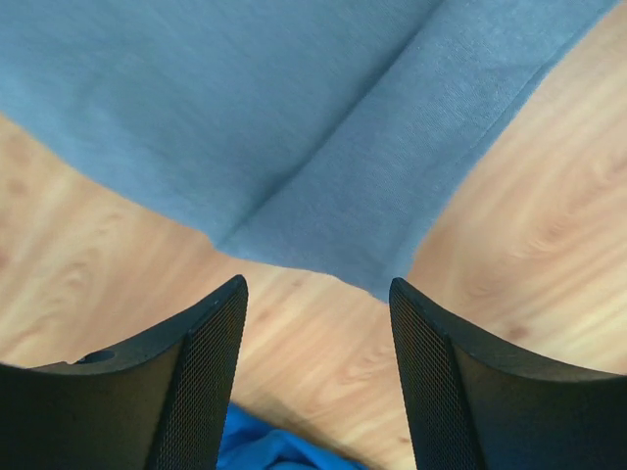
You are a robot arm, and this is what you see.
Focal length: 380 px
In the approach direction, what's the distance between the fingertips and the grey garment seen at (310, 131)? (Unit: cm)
11.5cm ahead.
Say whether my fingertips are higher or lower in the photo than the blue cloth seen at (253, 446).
The fingertips are higher in the photo.
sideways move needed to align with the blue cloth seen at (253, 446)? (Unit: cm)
Probably 5.0cm to the left.
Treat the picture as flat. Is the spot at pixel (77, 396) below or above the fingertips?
The spot at pixel (77, 396) appears below the fingertips in the picture.
